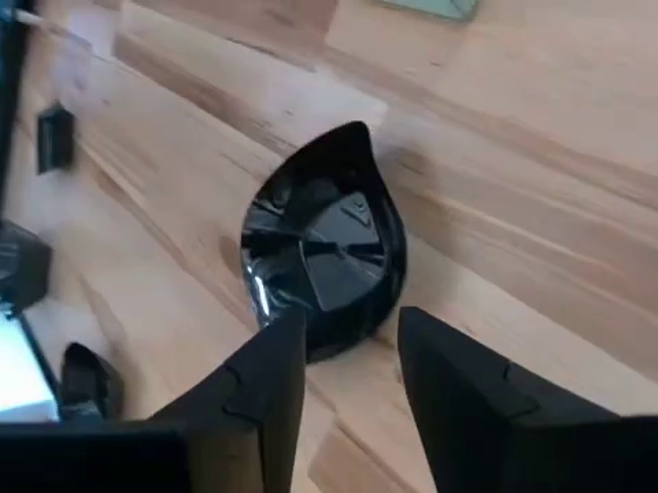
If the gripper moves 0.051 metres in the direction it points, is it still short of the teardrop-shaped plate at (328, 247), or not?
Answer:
yes
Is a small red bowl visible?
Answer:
no
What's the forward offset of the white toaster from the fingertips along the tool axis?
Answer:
I don't see any white toaster in this image.
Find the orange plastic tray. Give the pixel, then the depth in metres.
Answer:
The camera can't see the orange plastic tray from here.
